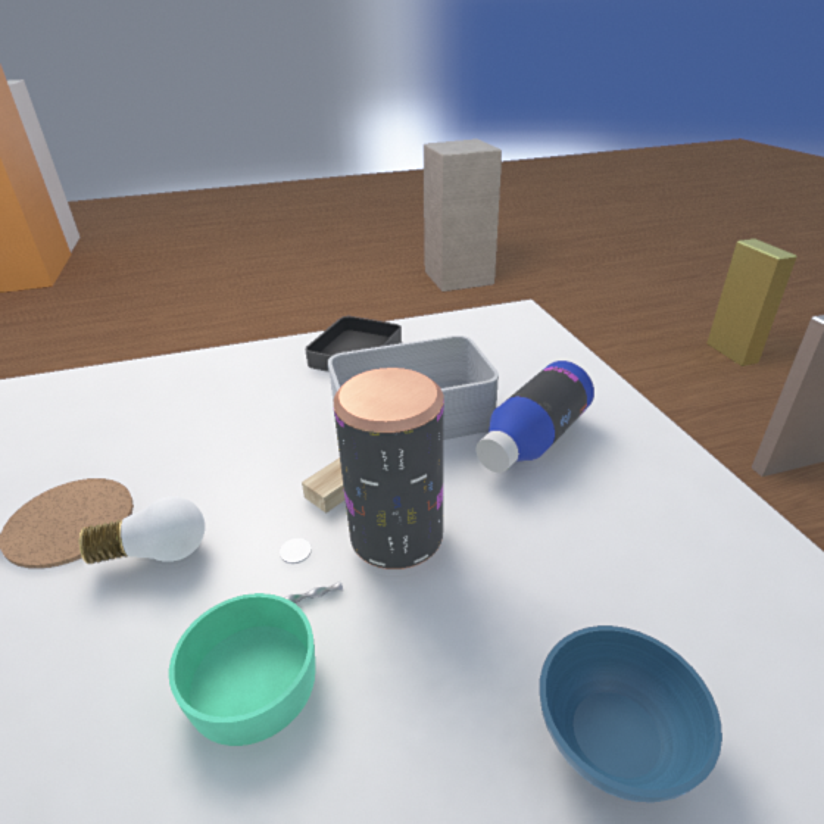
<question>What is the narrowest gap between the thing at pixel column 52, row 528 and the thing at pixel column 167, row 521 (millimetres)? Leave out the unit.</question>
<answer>12</answer>
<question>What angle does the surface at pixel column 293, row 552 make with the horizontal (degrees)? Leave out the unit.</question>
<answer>0</answer>
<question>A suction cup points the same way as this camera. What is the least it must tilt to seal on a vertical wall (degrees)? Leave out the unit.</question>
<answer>35</answer>
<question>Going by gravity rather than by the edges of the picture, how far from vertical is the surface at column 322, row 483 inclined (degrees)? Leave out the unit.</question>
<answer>90</answer>
